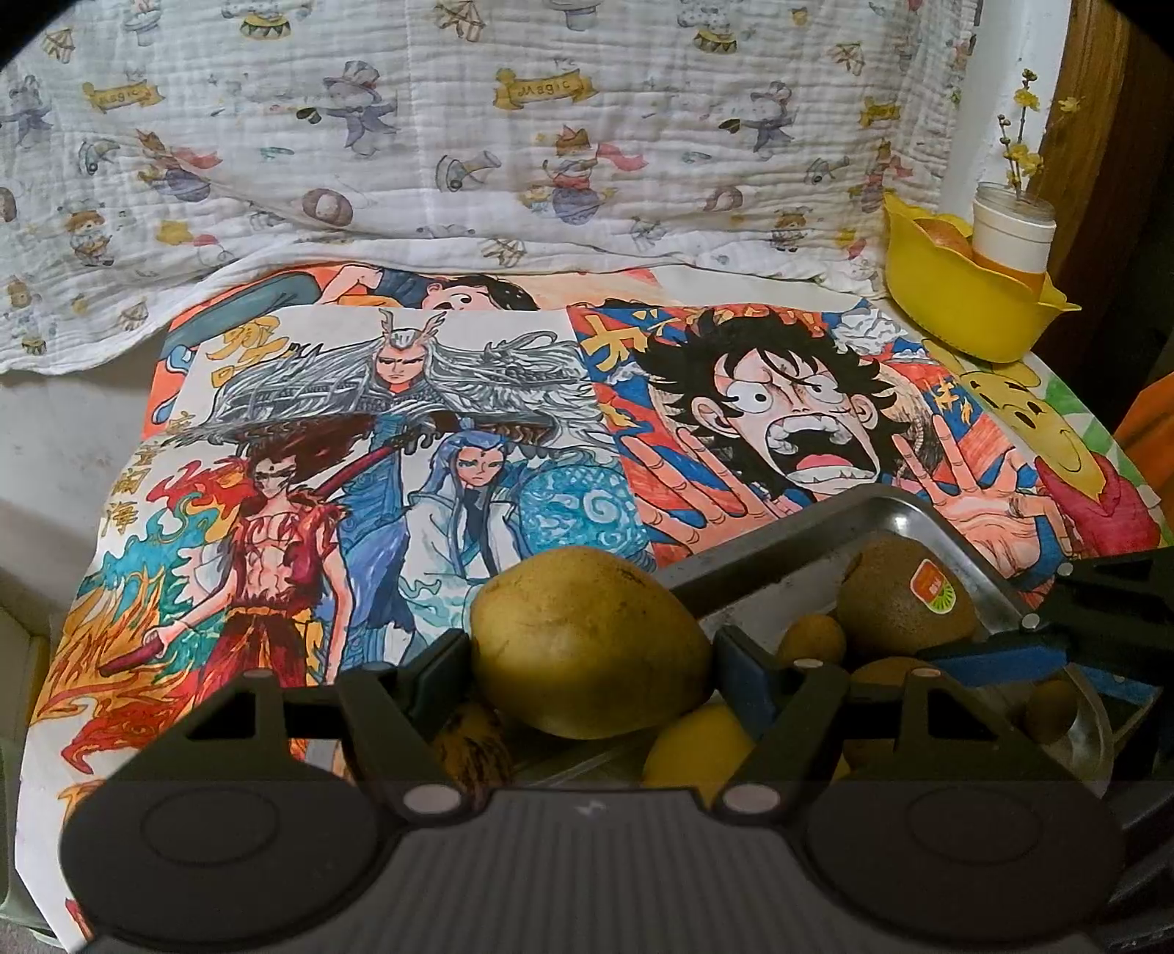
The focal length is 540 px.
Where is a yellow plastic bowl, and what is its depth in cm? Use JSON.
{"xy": [954, 309], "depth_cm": 38.0}
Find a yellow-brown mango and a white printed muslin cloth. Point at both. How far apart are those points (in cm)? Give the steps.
Yellow-brown mango: pixel (588, 646), depth ≈ 13.0 cm
White printed muslin cloth: pixel (441, 147), depth ≈ 30.6 cm
Gap across the image ≈ 30.3 cm
Depth gap = 30.6 − 13.0 = 17.6 cm
Total distance = √(gap across the image² + depth gap²) = √(30.3² + 17.6²) = 35.0 cm
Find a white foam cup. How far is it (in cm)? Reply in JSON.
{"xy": [1013, 228], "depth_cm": 31.1}
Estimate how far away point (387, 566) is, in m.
0.204
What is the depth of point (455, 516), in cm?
22.4
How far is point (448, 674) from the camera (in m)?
0.127
